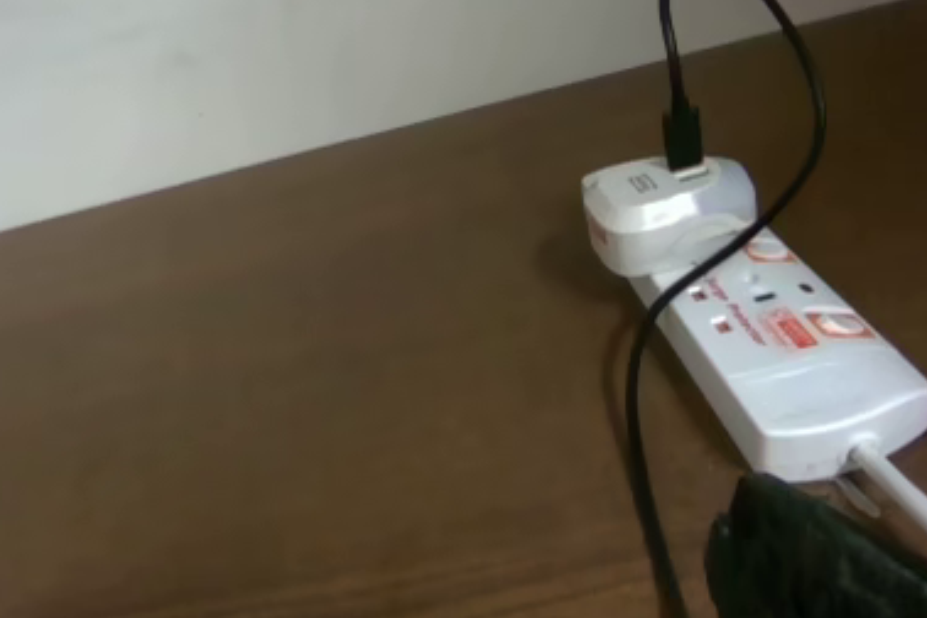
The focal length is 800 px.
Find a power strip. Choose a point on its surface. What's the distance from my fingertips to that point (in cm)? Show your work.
Where the fingertips would meet: pixel (346, 505), depth ≈ 9.5 cm
Power strip: pixel (810, 386), depth ≈ 27.9 cm
Ahead = object depth - fingertip depth = 27.9 - 9.5 = 18.4 cm
Right of the fingertips ≈ 16.3 cm
Down from the fingertips ≈ 2.6 cm
Total distance = sqrt(ahead^2 + right^2 + down^2) = sqrt(18.4^2 + 16.3^2 + 2.6^2) = 24.7 cm
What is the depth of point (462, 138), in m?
0.592
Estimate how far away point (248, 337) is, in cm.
43.5
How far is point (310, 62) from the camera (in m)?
0.605
